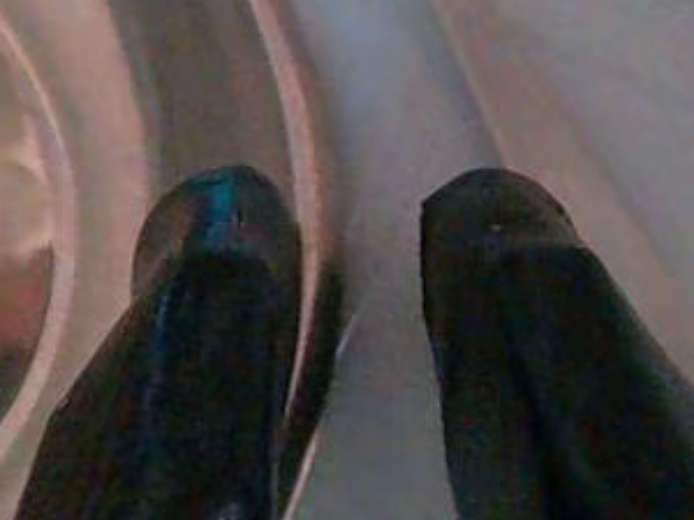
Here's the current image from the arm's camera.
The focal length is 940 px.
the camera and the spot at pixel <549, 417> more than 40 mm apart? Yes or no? Yes
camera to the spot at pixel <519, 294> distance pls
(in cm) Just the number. 7.2
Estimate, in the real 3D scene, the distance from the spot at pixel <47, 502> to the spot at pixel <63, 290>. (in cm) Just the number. 6.0
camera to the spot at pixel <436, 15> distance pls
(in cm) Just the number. 12.4
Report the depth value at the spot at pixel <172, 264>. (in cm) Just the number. 7.7
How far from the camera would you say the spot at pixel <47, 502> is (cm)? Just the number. 6.2
